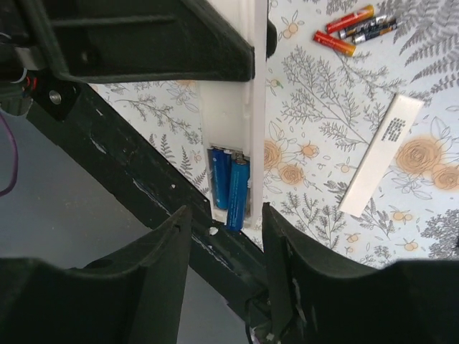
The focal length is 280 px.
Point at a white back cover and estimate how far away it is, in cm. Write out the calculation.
Pixel: (380, 154)
Endpoints: (347, 213), (410, 97)
Size in the image = sqrt((410 - 347)^2 + (213 - 97)^2) = 132 px
Real size ≈ 14.9 cm
Depth = focal length * real size / size in the image = 280 * 14.9 / 132 = 31.6 cm
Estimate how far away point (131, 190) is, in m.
0.440
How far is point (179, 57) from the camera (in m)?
0.114
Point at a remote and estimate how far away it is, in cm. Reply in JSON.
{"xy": [229, 122], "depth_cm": 13.4}
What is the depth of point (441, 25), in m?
0.260
